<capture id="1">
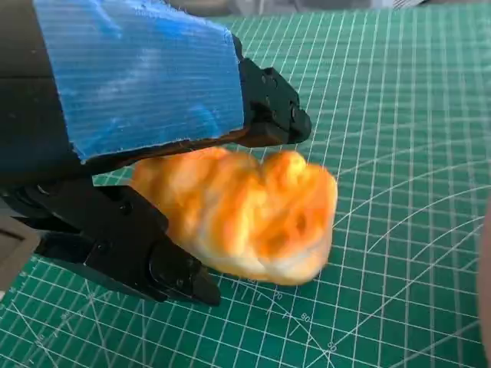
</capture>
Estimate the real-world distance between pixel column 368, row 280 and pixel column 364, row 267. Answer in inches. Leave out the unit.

0.2

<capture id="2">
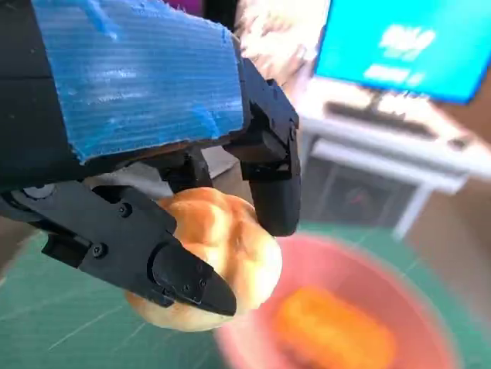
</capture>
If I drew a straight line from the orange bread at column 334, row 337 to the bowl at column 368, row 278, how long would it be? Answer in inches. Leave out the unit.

3.3

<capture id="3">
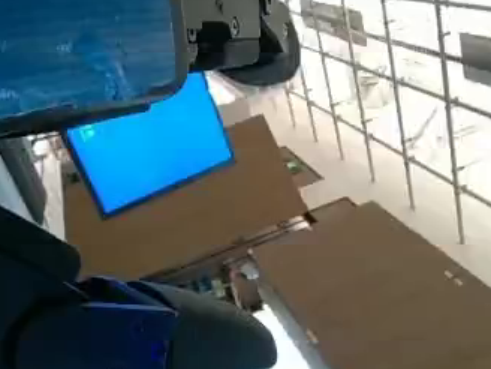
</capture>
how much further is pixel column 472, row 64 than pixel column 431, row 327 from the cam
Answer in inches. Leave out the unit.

30.4

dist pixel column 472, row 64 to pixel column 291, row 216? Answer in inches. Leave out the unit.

53.2

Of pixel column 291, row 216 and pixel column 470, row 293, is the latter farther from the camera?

No

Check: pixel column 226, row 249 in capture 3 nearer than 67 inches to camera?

No

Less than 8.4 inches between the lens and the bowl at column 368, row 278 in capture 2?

No

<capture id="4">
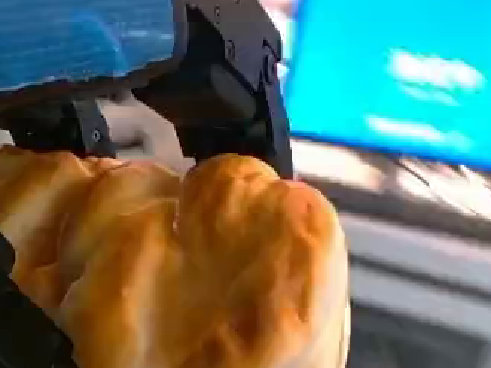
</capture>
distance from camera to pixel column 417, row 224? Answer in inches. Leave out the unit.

45.6

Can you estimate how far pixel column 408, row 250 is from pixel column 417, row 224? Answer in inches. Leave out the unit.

5.9

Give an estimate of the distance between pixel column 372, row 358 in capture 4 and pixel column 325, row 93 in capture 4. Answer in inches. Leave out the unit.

23.2

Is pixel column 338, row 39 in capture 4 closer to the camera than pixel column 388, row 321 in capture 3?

Yes

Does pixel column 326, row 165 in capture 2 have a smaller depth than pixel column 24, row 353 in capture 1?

No

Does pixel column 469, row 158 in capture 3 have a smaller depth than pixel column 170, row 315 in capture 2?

No

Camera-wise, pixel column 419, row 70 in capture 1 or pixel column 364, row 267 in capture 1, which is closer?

pixel column 364, row 267 in capture 1

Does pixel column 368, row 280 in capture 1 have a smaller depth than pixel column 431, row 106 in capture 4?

Yes

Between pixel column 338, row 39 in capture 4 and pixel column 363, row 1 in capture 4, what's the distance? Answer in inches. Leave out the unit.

3.3

